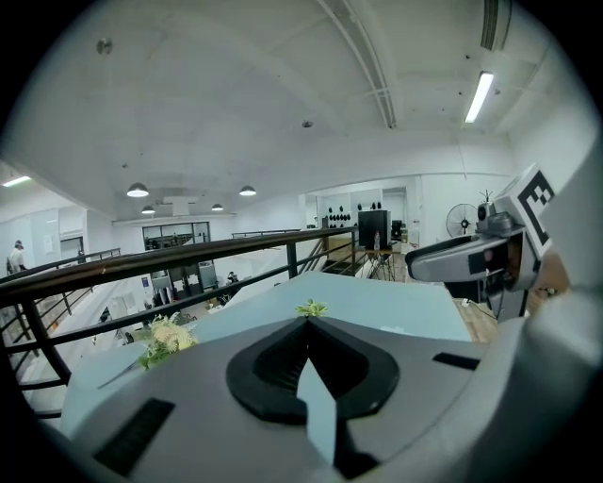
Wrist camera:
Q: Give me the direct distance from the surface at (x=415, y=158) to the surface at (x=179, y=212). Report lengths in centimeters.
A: 745.6 centimeters
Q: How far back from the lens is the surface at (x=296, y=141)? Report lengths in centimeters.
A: 342.0 centimeters
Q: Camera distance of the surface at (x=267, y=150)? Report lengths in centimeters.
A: 361.6 centimeters
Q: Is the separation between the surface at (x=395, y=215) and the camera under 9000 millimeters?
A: Yes
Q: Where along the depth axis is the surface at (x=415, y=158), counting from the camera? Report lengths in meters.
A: 2.389 meters
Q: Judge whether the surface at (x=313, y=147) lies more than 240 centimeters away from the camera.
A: Yes
